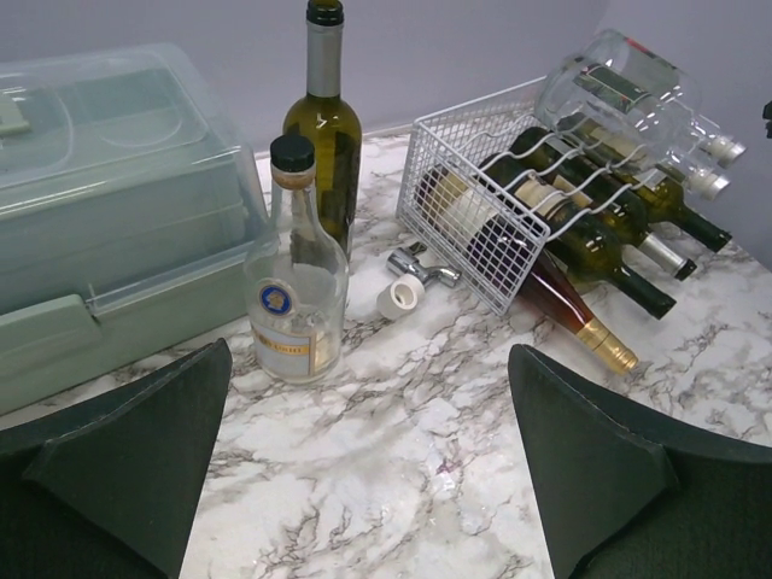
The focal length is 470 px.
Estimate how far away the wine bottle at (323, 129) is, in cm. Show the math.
Physical size ≈ 6.8 cm
Edges: (284, 129), (360, 129)
Size in the image = 360 - 284 = 76 px
Distance from the camera = focal length * physical size / size in the image = 470 * 6.8 / 76 = 42.1 cm
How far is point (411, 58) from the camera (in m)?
0.708
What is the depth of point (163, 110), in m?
0.381
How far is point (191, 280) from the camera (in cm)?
40.7
